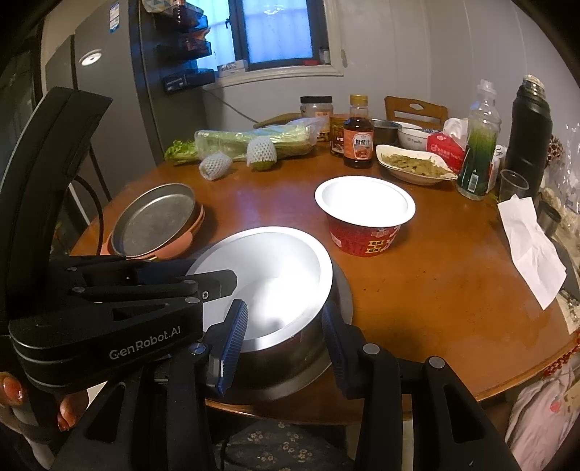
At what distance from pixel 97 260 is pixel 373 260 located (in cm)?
24.6

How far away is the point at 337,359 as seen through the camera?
79mm

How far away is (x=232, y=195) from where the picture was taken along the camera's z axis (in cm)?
36.5

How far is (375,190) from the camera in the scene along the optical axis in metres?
0.252

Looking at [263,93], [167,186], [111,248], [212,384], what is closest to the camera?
[212,384]

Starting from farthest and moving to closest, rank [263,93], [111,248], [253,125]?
[253,125], [263,93], [111,248]

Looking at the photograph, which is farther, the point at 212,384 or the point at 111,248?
the point at 111,248

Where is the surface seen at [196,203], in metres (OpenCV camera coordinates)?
(-0.115, -0.057, 0.267)

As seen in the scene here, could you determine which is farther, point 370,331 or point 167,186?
point 167,186

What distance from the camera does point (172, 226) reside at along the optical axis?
270mm

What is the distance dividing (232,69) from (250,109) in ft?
1.062

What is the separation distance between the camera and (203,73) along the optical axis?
87.0 centimetres

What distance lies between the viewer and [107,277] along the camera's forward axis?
0.109m

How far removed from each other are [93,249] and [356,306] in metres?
0.429

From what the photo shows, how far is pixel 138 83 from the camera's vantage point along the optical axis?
61.4 centimetres

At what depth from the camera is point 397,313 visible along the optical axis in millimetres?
173

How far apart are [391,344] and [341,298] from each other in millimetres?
67

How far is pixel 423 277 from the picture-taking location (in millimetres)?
199

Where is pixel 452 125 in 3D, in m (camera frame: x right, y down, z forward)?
(0.382, -0.281, 0.350)

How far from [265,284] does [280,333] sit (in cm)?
8.2

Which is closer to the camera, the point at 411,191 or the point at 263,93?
the point at 411,191

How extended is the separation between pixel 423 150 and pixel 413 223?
1.052 ft

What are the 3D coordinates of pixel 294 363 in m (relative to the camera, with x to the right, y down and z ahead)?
(0.005, 0.066, 0.114)
